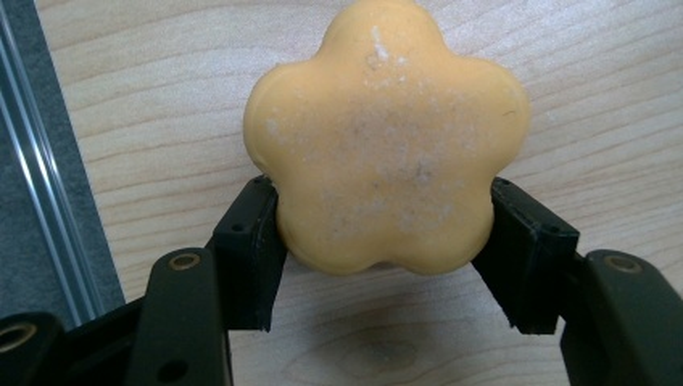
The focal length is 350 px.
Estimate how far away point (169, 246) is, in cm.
11.2
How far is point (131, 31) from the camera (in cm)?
10.3
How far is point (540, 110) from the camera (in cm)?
10.0
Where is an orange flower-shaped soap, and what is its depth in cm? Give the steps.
Pixel: (387, 123)
Opposite edges: (273, 69), (489, 229)
Size in the image = √((489 - 273)² + (229 - 69)²) = 269 px
True size ≈ 6.1 cm
Depth = focal length × true size / size in the image = 350 × 6.1 / 269 = 7.9 cm
